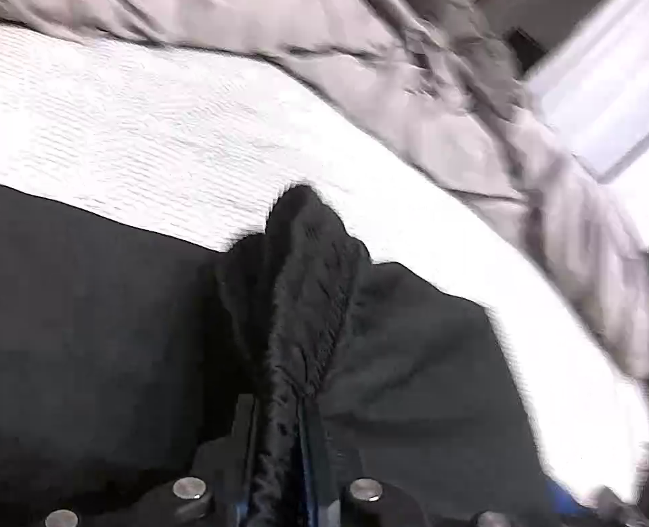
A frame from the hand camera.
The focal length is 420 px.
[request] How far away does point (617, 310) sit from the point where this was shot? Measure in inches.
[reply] 27.9 in
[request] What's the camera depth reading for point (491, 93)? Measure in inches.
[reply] 27.0 in
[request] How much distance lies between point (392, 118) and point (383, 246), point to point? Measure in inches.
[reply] 11.0 in
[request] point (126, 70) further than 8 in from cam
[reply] Yep
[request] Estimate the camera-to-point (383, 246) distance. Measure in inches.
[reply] 16.4 in
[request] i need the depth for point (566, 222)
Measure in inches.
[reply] 27.6 in
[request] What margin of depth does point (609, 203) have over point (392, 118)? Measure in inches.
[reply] 4.5 in
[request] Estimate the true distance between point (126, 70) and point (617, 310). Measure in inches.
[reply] 36.6 in
